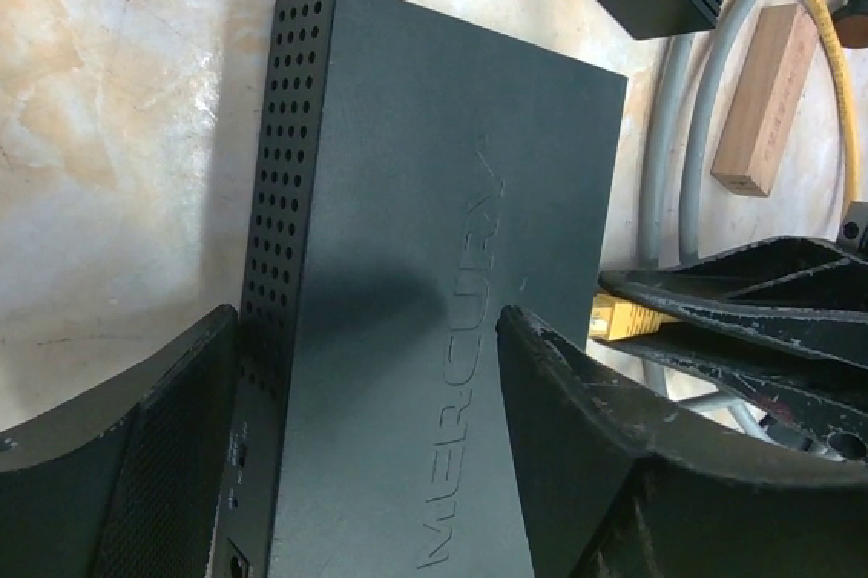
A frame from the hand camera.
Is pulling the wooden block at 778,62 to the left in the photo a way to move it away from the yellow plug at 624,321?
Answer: no
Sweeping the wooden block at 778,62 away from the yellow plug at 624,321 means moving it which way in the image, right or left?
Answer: right
